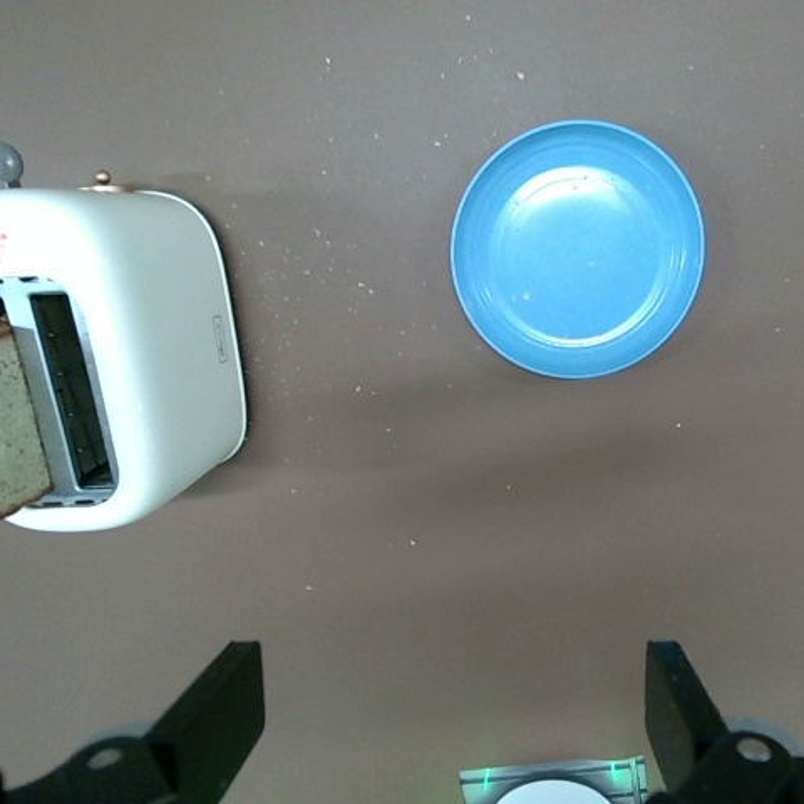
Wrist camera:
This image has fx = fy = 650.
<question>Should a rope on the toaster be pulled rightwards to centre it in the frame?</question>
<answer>yes</answer>
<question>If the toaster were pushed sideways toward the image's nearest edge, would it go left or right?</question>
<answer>left</answer>
